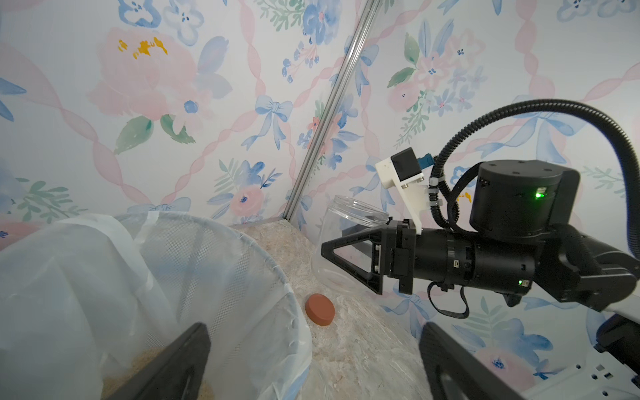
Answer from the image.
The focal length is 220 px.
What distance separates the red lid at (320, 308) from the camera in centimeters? 59.0
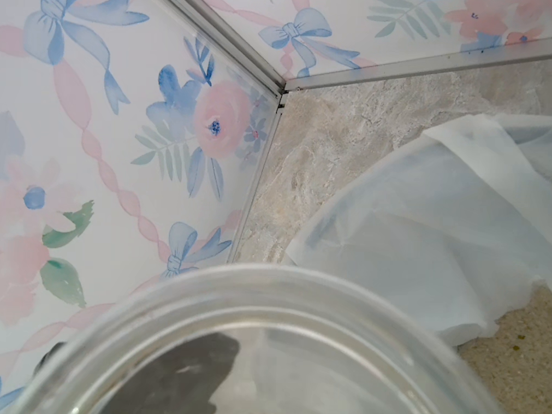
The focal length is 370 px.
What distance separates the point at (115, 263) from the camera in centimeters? 58.5
